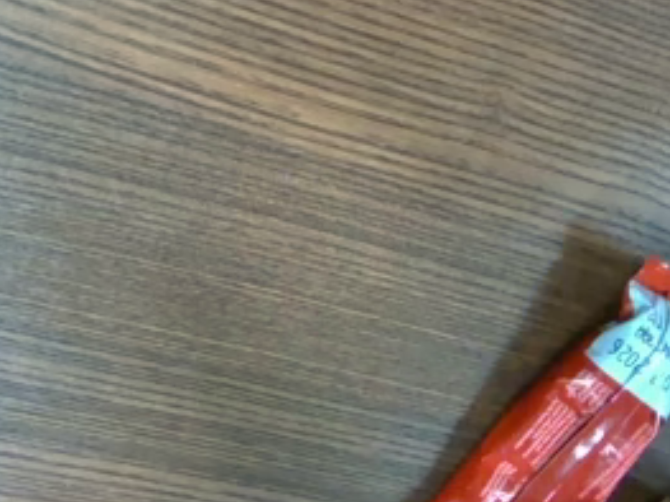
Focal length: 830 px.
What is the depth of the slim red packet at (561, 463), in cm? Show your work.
True span ≈ 3.0 cm
Edges: (505, 416), (605, 500)
Apparent span = √((605 − 505)² + (500 − 416)²) = 131 px
Depth = focal length × true span / apparent span = 830 × 3.0 / 131 = 19.0 cm
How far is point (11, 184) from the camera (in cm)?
18.2
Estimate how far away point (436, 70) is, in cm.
19.4
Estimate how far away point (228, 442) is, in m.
0.20
